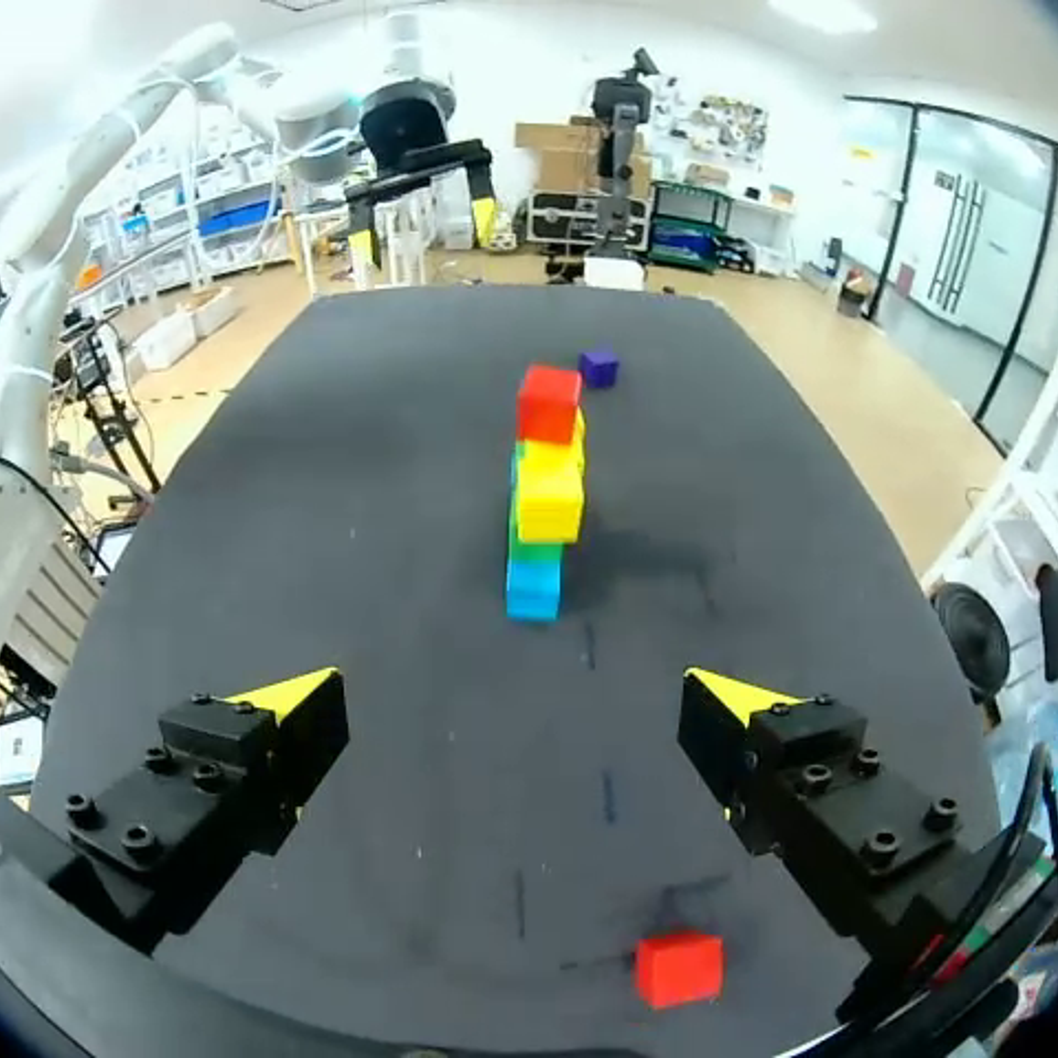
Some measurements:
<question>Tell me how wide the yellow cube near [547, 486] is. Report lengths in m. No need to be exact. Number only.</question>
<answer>0.03</answer>
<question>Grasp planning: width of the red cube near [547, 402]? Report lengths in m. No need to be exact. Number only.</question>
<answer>0.03</answer>
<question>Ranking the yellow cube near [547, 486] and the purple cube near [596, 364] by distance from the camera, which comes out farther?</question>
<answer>purple cube</answer>
